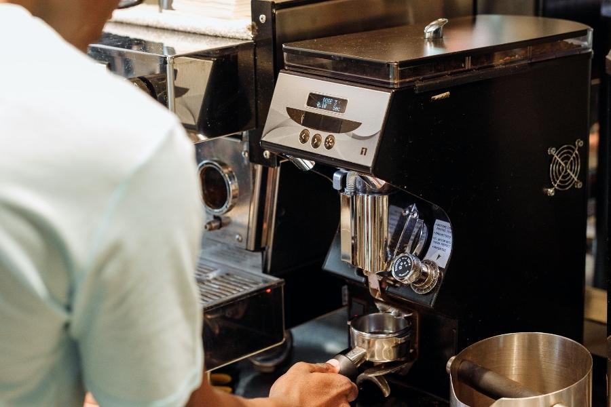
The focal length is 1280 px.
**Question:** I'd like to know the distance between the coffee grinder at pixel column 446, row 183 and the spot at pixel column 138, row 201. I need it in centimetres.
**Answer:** 58 centimeters

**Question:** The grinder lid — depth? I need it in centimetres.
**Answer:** 142 centimeters

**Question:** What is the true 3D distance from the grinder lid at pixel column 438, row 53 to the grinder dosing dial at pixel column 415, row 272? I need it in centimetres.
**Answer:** 25 centimeters

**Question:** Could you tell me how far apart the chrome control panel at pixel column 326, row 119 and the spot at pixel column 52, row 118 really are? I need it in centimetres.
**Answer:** 54 centimeters

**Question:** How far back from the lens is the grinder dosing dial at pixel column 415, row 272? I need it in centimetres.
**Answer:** 147 centimeters

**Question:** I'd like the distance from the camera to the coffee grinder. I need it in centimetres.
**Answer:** 145 centimeters

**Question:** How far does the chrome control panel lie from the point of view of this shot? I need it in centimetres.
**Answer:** 144 centimeters

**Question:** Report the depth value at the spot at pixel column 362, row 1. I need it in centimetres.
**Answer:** 162 centimeters

